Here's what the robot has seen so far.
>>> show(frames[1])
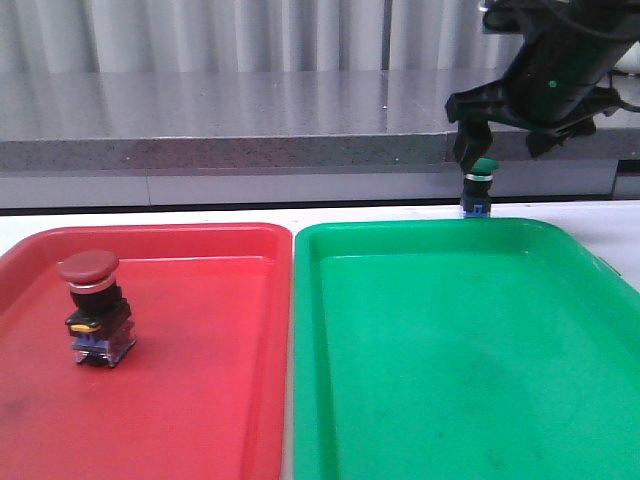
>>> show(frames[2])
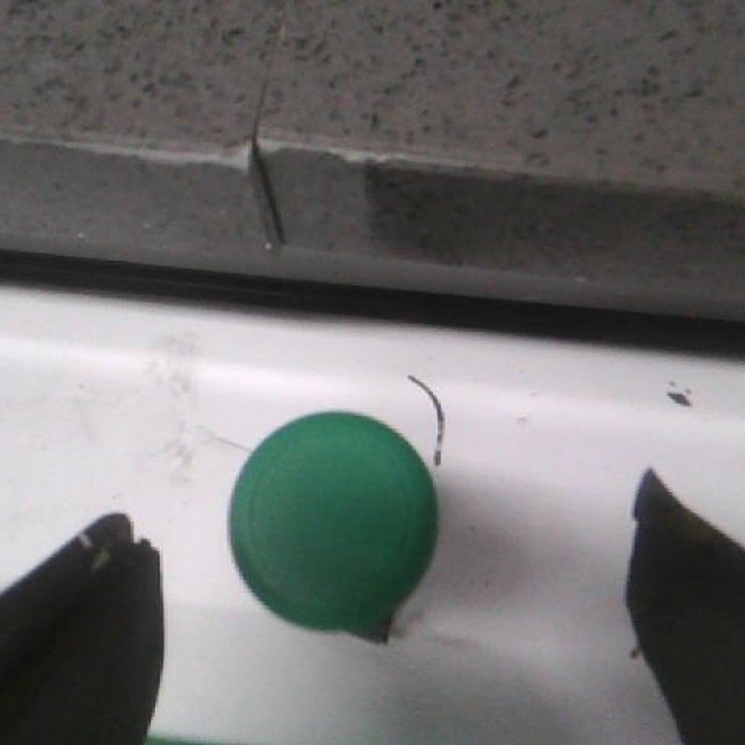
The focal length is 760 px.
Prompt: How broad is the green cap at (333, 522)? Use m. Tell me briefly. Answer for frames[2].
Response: 0.038 metres, roughly.

